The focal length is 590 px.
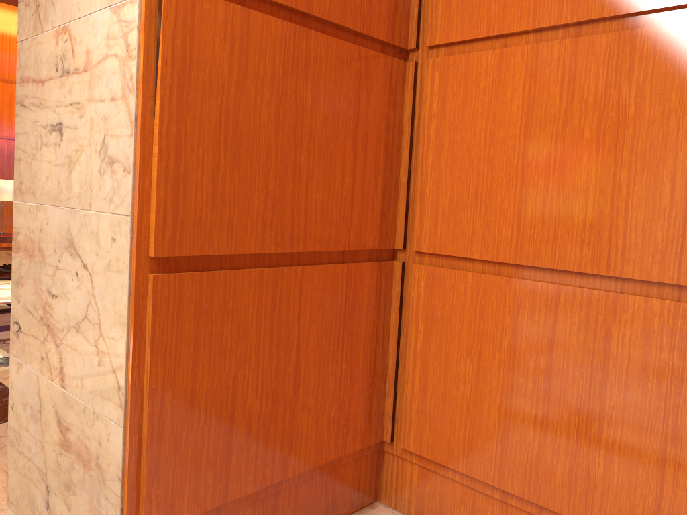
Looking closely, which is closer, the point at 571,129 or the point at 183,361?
the point at 183,361

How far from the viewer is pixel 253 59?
183 centimetres

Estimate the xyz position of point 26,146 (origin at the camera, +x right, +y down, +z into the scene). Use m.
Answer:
(-1.16, -0.32, 2.18)

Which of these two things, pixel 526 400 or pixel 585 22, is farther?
pixel 526 400

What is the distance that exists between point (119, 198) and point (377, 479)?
1.62 meters

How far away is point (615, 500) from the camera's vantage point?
183cm

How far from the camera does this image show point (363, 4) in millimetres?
2169

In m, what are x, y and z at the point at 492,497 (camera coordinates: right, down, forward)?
(0.54, 0.96, 2.16)

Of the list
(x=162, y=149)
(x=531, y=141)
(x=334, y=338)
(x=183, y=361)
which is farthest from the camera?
(x=334, y=338)

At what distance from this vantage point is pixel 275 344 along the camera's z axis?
78.5 inches

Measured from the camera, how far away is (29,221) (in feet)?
7.08

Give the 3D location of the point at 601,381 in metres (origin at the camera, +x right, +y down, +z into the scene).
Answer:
(0.81, 0.46, 1.86)

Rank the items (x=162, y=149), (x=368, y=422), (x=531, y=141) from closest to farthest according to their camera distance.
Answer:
(x=162, y=149) → (x=531, y=141) → (x=368, y=422)

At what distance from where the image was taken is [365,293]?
7.58 ft

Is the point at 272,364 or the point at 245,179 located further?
the point at 272,364

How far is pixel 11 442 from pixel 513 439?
74.5 inches

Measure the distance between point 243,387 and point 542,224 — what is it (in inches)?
44.2

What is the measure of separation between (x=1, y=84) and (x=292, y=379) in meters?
8.31

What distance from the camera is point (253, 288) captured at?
1906mm

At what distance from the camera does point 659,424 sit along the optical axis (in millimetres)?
1746

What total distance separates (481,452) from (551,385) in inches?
15.5

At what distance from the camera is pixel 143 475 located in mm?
1688

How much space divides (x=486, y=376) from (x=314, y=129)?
107 centimetres
